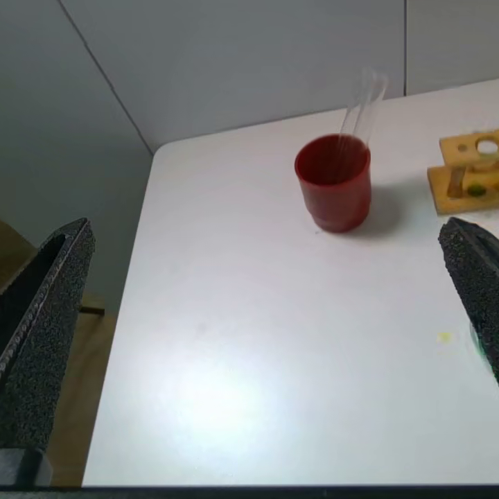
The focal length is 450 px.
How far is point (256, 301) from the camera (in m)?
0.518
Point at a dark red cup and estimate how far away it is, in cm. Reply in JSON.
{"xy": [331, 165], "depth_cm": 53.4}
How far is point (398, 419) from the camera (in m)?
0.404
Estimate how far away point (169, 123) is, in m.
0.703
